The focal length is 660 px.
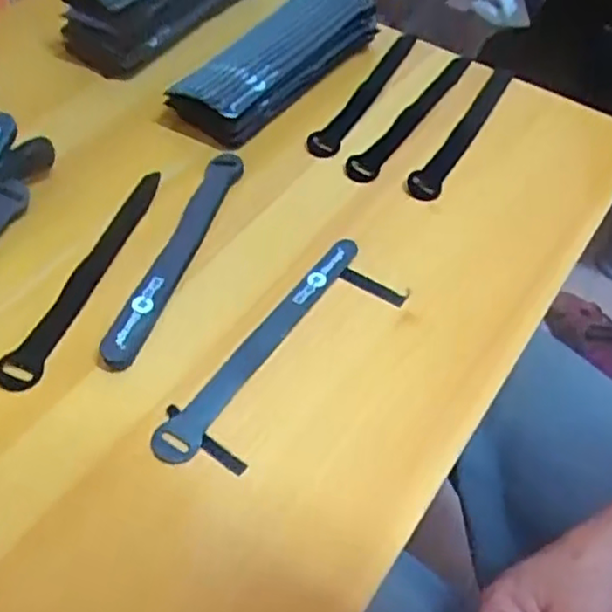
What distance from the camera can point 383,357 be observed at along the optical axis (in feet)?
1.396

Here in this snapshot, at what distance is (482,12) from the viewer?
158.3 centimetres

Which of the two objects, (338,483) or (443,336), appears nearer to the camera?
(338,483)

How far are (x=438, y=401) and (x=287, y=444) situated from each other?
0.099m

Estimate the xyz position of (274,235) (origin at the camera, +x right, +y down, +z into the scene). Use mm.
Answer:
(-22, -50, 464)

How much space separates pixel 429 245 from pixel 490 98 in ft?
0.600

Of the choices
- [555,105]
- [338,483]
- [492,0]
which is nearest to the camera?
[338,483]

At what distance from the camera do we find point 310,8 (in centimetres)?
59.0

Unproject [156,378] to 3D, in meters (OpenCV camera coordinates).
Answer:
(-0.093, 0.045, 0.416)

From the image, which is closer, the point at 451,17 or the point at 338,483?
the point at 338,483

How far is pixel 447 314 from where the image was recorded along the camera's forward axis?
445 mm

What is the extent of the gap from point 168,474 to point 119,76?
0.389 meters

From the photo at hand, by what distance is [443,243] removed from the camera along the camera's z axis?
0.482 metres

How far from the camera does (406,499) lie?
37.1 cm

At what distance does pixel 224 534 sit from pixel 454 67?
451 millimetres

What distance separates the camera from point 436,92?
57.8 centimetres

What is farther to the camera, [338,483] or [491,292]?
[491,292]

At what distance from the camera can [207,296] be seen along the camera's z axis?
17.69 inches

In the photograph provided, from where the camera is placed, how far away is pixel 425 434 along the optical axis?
1.310 feet

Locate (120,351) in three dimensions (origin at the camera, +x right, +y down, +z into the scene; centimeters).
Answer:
(-11.4, 2.8, 41.0)

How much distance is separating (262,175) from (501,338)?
0.232m

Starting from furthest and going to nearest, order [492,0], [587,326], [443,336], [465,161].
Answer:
[492,0] > [587,326] > [465,161] > [443,336]
